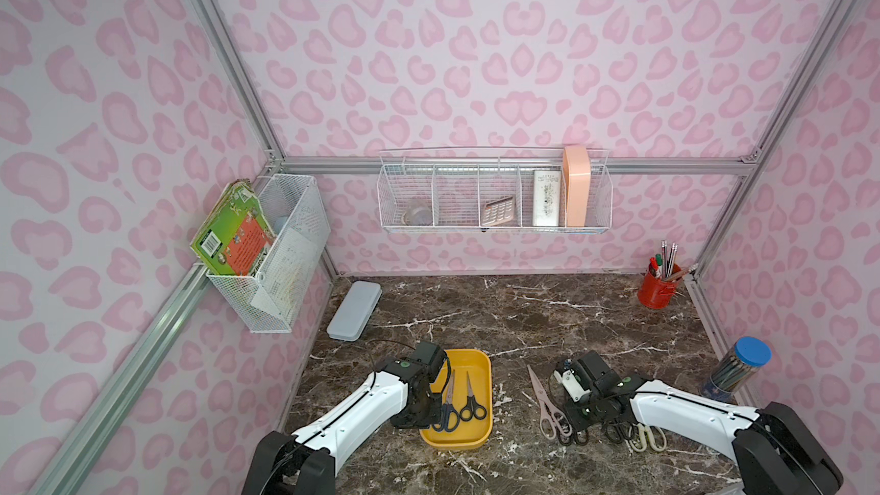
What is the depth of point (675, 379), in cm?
98.9
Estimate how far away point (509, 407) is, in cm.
93.9
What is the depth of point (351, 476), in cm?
84.2
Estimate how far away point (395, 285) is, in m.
1.213
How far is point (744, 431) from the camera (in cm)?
46.8
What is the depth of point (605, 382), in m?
0.708
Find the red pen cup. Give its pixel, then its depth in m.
(654, 292), 1.123 m
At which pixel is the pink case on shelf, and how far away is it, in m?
(577, 162), 0.831 m
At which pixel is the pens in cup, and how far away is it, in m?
(662, 265), 1.104 m
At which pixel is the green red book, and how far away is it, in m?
(237, 238), 0.735 m
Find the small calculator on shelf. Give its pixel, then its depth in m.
(500, 211), 0.963 m
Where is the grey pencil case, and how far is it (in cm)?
(351, 316), 110.2 cm
